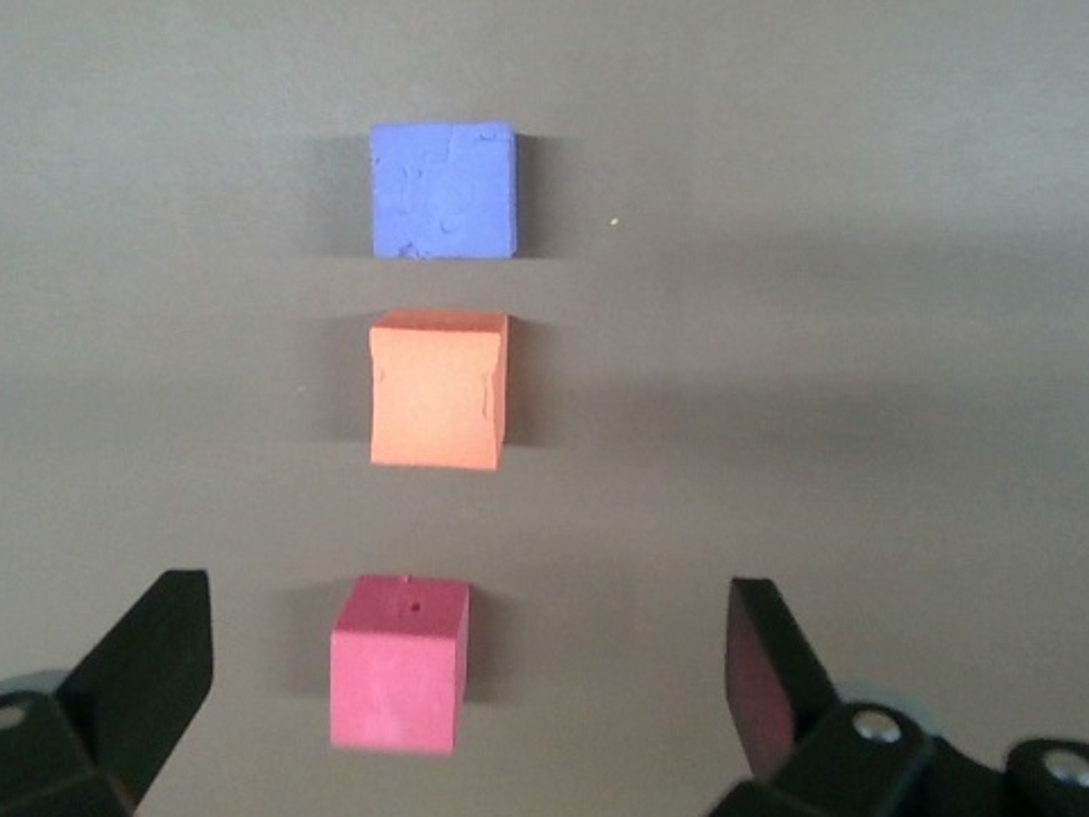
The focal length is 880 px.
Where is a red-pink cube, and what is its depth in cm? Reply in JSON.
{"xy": [399, 664], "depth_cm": 41.6}
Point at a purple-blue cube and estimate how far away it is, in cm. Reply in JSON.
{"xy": [444, 191], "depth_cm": 38.4}
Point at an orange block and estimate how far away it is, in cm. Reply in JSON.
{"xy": [440, 392], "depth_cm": 39.7}
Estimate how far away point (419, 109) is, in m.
0.437
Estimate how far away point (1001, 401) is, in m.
0.447
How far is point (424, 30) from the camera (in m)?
0.432
